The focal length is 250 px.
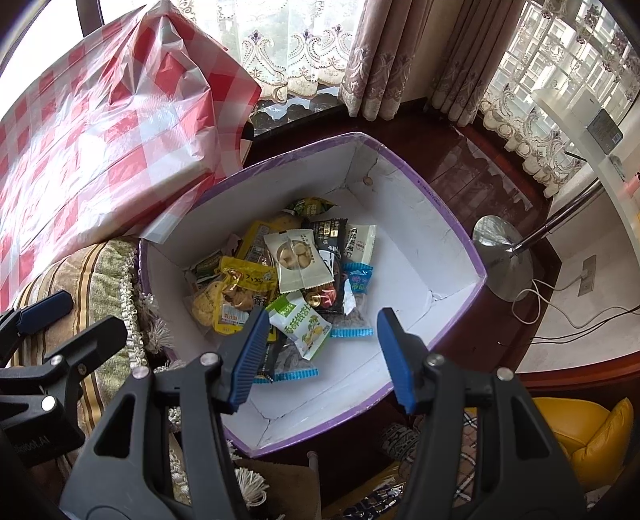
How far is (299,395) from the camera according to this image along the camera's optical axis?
0.861 ft

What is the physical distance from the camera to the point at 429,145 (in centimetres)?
126.1

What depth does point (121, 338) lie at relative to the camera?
3.54 inches

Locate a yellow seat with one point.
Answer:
[580,440]

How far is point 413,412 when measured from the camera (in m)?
0.062

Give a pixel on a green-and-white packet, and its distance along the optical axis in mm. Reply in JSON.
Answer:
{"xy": [302, 324], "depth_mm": 255}

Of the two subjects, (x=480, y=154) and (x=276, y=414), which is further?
(x=480, y=154)

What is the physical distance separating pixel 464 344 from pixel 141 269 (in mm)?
970

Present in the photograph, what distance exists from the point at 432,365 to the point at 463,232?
0.224 meters

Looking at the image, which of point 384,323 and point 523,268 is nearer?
point 384,323

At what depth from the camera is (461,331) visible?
78.5cm

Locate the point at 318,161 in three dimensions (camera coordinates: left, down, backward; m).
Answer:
(0.006, -0.111, -0.298)

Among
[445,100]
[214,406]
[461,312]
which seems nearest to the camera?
[214,406]

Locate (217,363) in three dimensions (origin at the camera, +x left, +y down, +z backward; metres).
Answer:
(0.037, 0.040, -0.075)

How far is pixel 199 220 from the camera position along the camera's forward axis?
256 millimetres

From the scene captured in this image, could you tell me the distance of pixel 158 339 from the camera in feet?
0.515

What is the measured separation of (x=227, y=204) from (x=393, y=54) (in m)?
0.934

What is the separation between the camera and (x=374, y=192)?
0.347m

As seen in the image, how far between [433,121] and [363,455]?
72.04 inches
